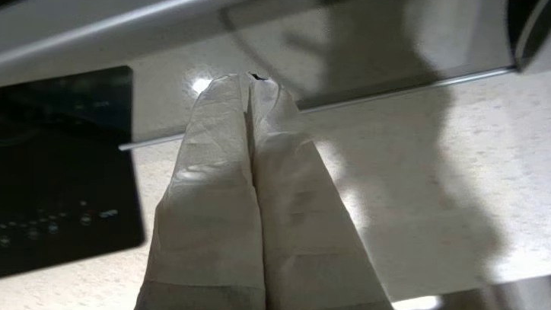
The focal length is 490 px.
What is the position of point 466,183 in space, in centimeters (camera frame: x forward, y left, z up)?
(43.7, -15.4, -2.3)

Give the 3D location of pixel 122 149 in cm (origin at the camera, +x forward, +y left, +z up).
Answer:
(52.6, 17.0, 0.5)

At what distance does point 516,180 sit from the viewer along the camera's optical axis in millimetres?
428

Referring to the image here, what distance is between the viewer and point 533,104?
428 mm

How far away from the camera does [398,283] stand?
0.447 m

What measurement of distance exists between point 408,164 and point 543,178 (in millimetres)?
99

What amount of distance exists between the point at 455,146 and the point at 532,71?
3.21 inches

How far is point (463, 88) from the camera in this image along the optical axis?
442 mm

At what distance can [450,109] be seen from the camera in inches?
17.46

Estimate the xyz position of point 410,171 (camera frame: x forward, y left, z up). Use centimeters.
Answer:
(44.9, -11.4, -1.4)

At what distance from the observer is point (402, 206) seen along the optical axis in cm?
44.9

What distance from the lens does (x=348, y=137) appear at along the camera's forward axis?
0.464 m

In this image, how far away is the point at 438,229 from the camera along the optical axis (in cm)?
44.1

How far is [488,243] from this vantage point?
1.412ft
